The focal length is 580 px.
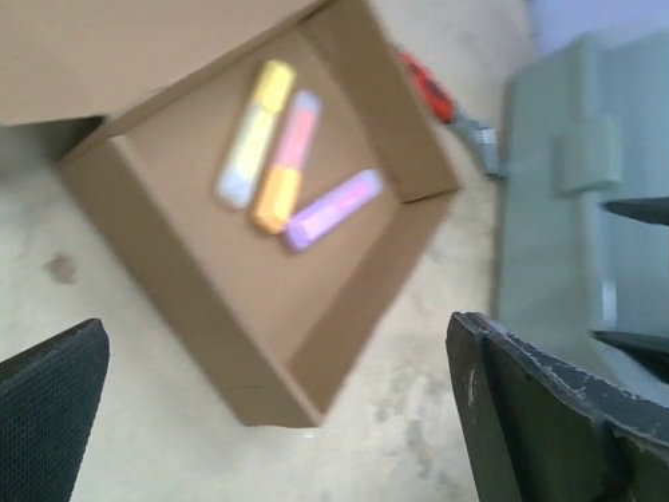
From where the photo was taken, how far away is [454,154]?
617mm

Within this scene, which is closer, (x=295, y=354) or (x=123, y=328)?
(x=123, y=328)

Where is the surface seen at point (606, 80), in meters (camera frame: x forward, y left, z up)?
(0.669, -0.317, 0.198)

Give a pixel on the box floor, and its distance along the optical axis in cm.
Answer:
(331,291), 42.4 cm

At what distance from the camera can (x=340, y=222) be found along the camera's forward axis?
1.465 feet

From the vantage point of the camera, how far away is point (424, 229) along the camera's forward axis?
45.0cm

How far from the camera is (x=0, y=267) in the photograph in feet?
0.842

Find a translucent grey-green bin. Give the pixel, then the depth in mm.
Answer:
(570, 198), 595 mm

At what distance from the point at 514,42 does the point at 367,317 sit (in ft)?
2.020

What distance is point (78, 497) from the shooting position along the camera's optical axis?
26.7 centimetres

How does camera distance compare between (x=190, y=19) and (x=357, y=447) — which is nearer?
(x=190, y=19)

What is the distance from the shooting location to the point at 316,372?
0.352 meters

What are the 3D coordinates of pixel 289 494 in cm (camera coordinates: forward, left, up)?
(36.4, 2.8, -15.2)

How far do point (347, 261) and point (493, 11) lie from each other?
52.7cm

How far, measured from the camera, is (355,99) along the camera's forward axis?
47.8 centimetres

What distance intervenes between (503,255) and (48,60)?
508 mm

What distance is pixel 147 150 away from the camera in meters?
0.325

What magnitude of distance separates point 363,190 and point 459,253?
177 millimetres

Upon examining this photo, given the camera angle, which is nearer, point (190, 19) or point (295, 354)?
point (190, 19)
